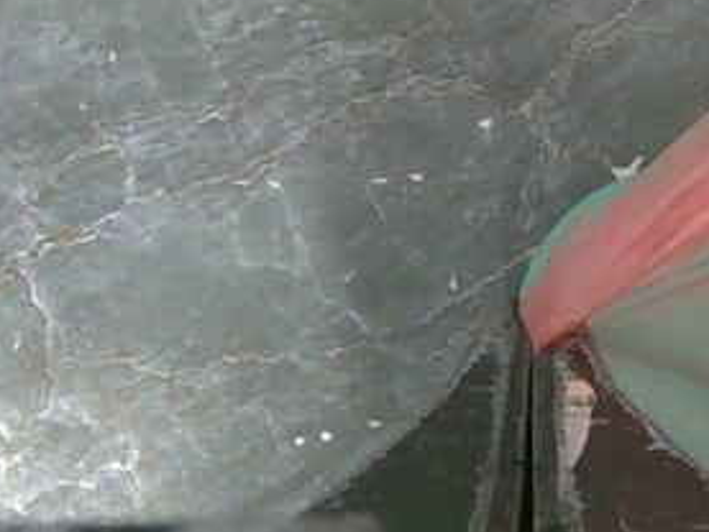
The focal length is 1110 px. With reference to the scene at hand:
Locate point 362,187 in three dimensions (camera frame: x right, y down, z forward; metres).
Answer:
(0.003, -0.023, 0.322)

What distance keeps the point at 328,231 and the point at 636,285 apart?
207 mm

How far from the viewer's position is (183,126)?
1.042ft

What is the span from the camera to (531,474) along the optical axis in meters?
0.091

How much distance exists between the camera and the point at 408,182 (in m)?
0.323

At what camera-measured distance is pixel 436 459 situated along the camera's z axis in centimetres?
9.3

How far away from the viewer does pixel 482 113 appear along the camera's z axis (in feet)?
1.067

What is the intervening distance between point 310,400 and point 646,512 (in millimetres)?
245

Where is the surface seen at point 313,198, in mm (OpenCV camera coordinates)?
(-10, -20, 321)

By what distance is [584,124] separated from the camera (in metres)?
0.328

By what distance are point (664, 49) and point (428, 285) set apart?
4.09 inches

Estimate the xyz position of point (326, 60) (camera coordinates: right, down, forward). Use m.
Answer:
(-0.007, -0.059, 0.321)

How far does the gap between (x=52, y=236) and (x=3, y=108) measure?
0.120 ft

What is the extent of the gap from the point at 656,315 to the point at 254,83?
0.221 m

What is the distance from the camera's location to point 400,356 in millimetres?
322

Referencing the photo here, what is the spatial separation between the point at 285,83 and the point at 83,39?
5.5 cm

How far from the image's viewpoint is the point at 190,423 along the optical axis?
1.039 feet

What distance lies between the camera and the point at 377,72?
0.323m
